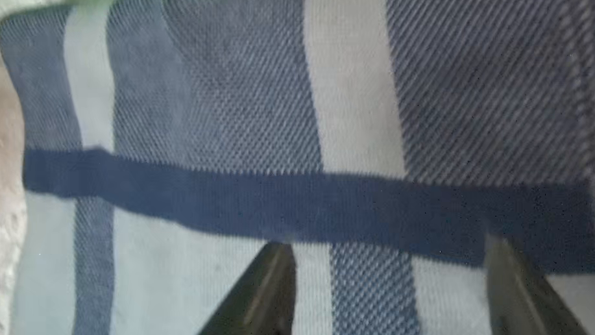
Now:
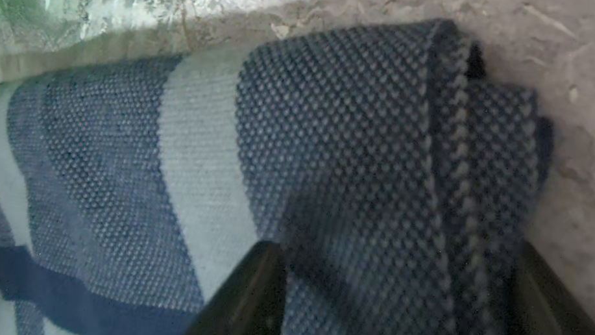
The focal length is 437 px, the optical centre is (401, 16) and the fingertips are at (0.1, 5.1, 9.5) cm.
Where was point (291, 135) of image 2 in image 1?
[441, 4]
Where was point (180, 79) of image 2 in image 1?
out of view
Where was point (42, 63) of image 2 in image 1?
out of view
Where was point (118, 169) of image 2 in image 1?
[249, 50]
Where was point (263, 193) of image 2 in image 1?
[409, 50]
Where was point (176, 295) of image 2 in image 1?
[289, 158]
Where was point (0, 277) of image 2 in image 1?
[55, 182]
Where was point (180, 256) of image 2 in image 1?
[303, 120]
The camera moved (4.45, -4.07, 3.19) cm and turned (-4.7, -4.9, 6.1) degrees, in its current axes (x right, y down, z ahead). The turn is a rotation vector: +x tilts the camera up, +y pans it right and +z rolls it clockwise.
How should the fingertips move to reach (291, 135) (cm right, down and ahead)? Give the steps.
Match in image 1: (441, 4)
Lens distortion: small
With the camera's turn undone = (441, 4) rotated by (4.7, 4.9, -6.1) degrees = (476, -39)
Parallax in x = 476 - 291 = 185 px
Pixels from centre = 476 - 401 = 75 px
Depth = (focal length * move right - pixels from centre * move ahead) / parallax = (437 * 4.45 - 75 * 3.19) / 185 = (1944.65 - 239.25) / 185 = 1705.4 / 185 = 9.2 cm
Right of the camera ~ -2.3 cm
Down from the camera ~ 2.3 cm
Offset = (right, down, depth) - fingertips = (-2.3, 2.3, 9.2) - (0.1, 5.1, 9.5) = (-2.4, -2.8, -0.3) cm
Between the fingers? no
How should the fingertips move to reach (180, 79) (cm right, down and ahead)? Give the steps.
Match in image 1: out of view, so can't triangulate
Depth by eye ~ 11.9 cm
Right of the camera = (x - centre x) * depth / focal length = (180 - 401) * 11.9 / 437 = -6.0 cm
Down from the camera = (y - centre y) * depth / focal length = (79 - 16) * 11.9 / 437 = 1.7 cm
Offset = (right, down, depth) - fingertips = (-6.0, 1.7, 11.9) - (0.1, 5.1, 9.5) = (-6.1, -3.4, 2.4) cm
Between the fingers? no
